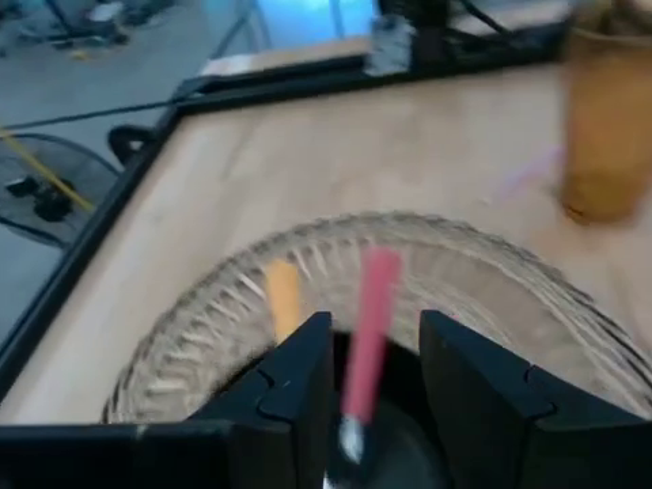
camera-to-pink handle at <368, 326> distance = 25 centimetres.
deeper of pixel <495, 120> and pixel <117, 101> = Pixel <117, 101>.
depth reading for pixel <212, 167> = 54 centimetres.
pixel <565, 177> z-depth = 34 centimetres.
